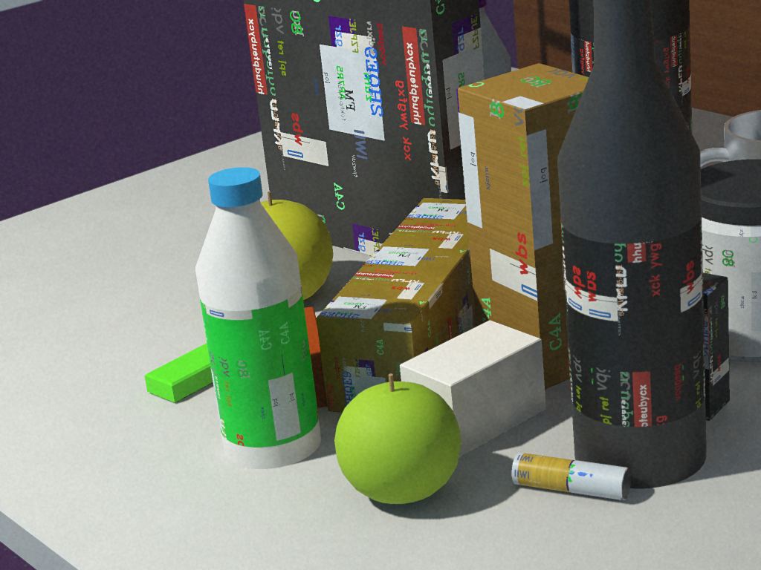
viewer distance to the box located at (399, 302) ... 1.015m.
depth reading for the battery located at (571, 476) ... 0.908m.
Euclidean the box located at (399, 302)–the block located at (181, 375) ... 0.160m.
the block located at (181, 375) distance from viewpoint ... 1.070m.
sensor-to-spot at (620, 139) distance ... 0.840m.
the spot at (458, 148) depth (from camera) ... 1.177m.
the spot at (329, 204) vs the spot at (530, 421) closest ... The spot at (530, 421).
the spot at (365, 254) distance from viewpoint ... 1.265m.
